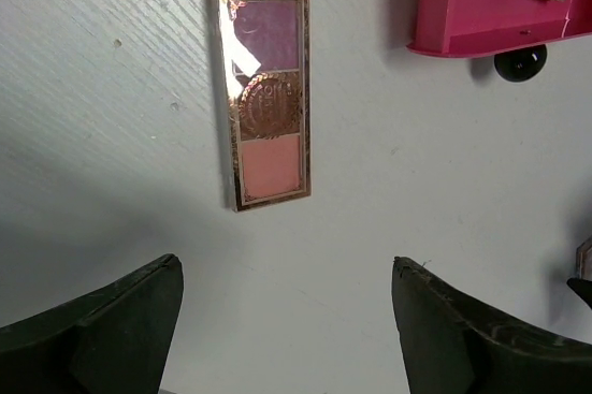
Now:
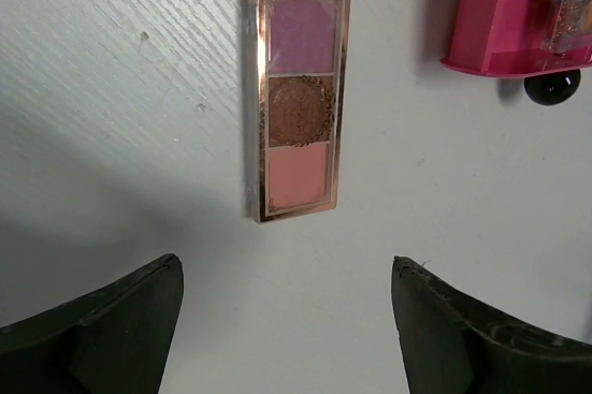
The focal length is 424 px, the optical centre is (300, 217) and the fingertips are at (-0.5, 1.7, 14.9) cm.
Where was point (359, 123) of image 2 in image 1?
[329, 115]
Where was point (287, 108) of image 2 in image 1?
[255, 103]
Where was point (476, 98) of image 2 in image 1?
[447, 79]
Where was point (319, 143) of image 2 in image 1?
[290, 135]
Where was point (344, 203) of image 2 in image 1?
[319, 191]
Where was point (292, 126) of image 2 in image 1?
[262, 120]
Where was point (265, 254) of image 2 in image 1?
[247, 243]
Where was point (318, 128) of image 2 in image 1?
[287, 121]
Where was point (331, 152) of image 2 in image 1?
[302, 144]
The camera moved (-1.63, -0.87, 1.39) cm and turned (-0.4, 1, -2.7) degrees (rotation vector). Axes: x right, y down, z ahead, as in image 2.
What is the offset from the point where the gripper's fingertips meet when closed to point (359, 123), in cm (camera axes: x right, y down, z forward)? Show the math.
Match in image 1: (329, 115)
Lens distortion: small
Without the rotation = (329, 115) rotated by (0.4, -1, 2.7) degrees = (326, 113)
Parallax in x = 326 - 359 = -33 px
Pixels from centre = 326 - 300 = 26 px
Depth = (focal length × move right - pixels from centre × move ahead) / parallax = (424 × (-1.63) - 26 × 1.39) / (-33) = (-691.12 - 36.14) / (-33) = -727.26 / (-33) = 22.0 cm
Right of the camera = (x - centre x) × depth / focal length = (359 - 300) × 22.0 / 424 = 3.1 cm
Down from the camera = (y - centre y) × depth / focal length = (123 - 217) × 22.0 / 424 = -4.9 cm
From the fingertips = (right, down, depth) - fingertips = (3.1, -4.9, 22.0) - (-0.5, 1.7, 14.9) = (3.6, -6.6, 7.1) cm
Between the fingers? no
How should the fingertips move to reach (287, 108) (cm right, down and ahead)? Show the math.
Match in image 1: (255, 103)
Lens distortion: small
Without the rotation = (255, 103) rotated by (0.4, -1, 2.7) degrees = (253, 97)
Parallax in x = 253 - 287 = -34 px
Pixels from centre = 253 - 300 = -47 px
Depth = (focal length × move right - pixels from centre × move ahead) / parallax = (424 × (-1.63) - (-47) × 1.39) / (-34) = (-691.12 - (-65.33)) / (-34) = -625.79 / (-34) = 18.4 cm
Right of the camera = (x - centre x) × depth / focal length = (287 - 300) × 18.4 / 424 = -0.6 cm
Down from the camera = (y - centre y) × depth / focal length = (108 - 217) × 18.4 / 424 = -4.7 cm
From the fingertips = (right, down, depth) - fingertips = (-0.6, -4.7, 18.4) - (-0.5, 1.7, 14.9) = (-0.1, -6.4, 3.5) cm
Between the fingers? no
